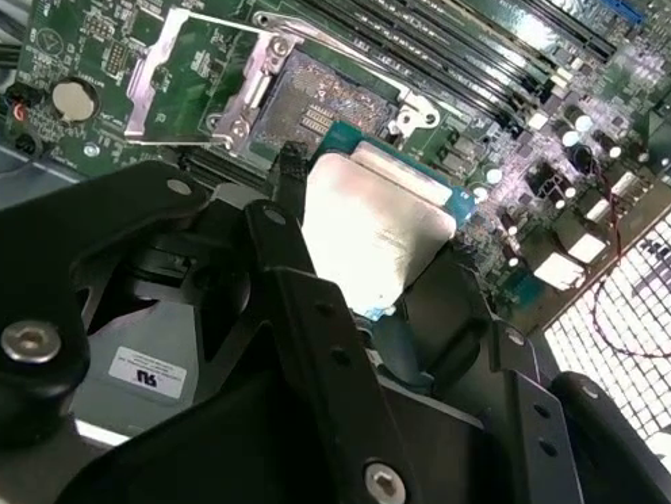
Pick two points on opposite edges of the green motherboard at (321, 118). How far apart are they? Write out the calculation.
Physical size ≈ 31.6 cm
Edges: (11, 118), (654, 118)
Apparent size = 654 − 11 = 643 px
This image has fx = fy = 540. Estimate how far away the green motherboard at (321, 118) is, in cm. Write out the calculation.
Distance from the camera = focal length × physical size ÷ apparent size = 540 × 31.6 ÷ 643 = 26.5 cm
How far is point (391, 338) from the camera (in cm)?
32.9
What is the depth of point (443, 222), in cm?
14.5
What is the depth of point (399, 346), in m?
0.326
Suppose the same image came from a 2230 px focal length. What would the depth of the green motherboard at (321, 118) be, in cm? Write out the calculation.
Distance from the camera = focal length × physical size ÷ apparent size = 2230 × 31.6 ÷ 643 = 109.6 cm
